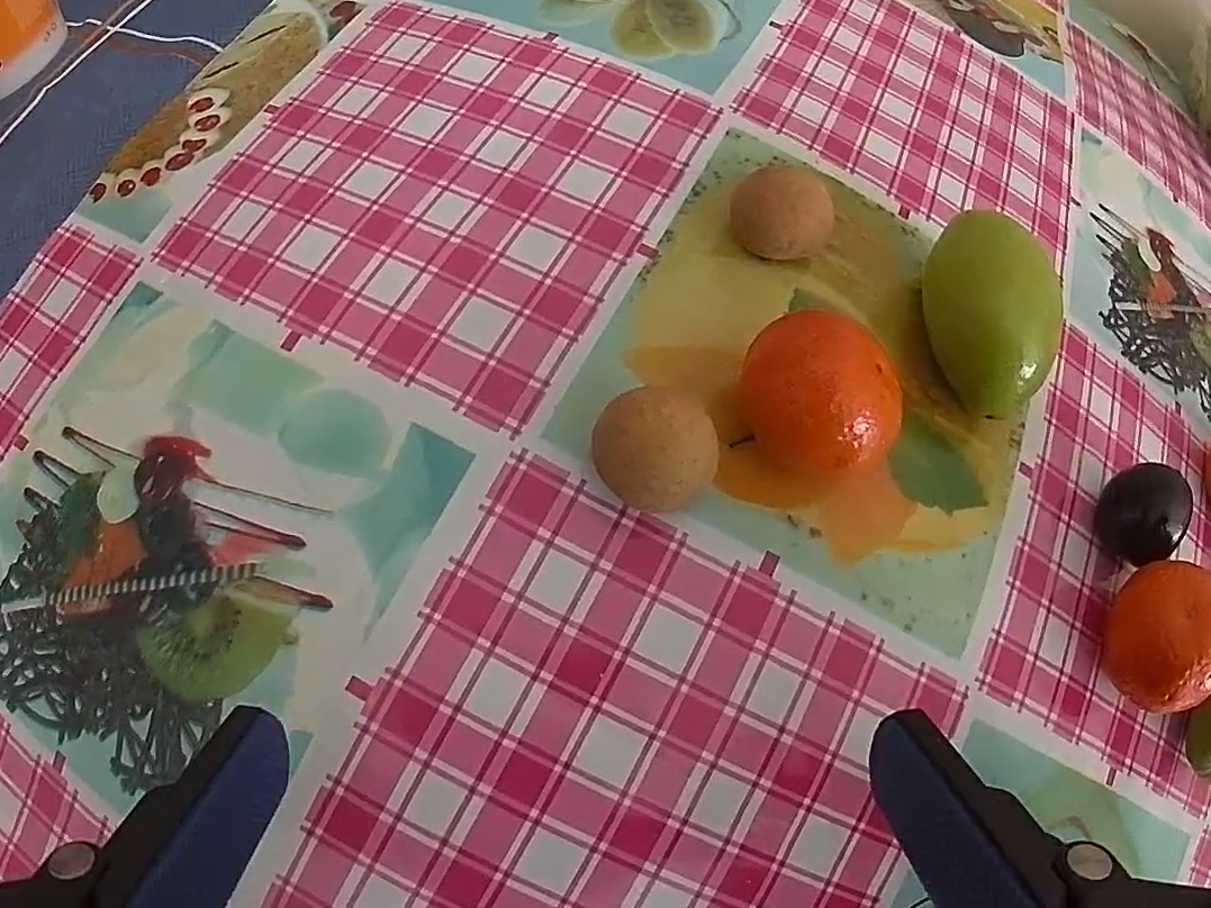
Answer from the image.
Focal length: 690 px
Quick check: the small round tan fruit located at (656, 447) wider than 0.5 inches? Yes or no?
yes
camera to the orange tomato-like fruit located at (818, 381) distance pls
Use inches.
5.1 inches
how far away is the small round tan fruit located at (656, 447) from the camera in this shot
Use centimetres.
13.1 centimetres
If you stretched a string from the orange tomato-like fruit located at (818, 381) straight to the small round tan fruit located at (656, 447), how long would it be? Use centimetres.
3.5 centimetres
